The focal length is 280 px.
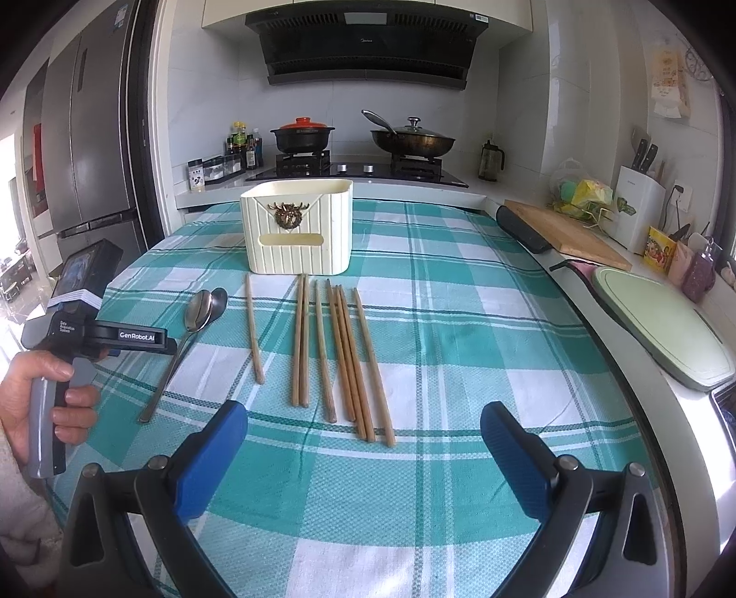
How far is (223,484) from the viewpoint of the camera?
0.167m

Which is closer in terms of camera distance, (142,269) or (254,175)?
(142,269)

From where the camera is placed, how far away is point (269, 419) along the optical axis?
0.221 m

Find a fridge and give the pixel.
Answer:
(88, 152)

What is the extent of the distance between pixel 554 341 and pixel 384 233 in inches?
15.37

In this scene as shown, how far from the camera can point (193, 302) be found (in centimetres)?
32.6

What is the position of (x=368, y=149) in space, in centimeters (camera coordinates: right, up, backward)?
(2.9, 79.7, -117.1)

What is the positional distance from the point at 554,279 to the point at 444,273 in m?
0.211

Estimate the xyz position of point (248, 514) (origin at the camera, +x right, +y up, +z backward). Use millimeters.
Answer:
(-81, -138, -152)

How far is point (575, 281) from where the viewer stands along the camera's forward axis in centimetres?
34.7

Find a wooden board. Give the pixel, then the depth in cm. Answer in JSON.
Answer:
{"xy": [566, 230], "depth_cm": 46.8}

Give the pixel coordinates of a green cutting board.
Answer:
(663, 327)

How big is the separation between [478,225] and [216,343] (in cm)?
66.1

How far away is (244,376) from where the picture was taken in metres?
0.256

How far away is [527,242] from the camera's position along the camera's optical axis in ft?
1.641

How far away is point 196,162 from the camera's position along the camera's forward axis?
752 mm

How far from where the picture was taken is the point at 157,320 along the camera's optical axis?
0.320m

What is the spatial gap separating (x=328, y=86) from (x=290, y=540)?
148.5cm

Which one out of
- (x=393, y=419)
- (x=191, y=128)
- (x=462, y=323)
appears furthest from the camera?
(x=191, y=128)

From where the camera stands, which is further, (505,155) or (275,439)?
(505,155)

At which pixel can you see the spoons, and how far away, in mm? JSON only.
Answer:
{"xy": [203, 308], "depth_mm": 319}
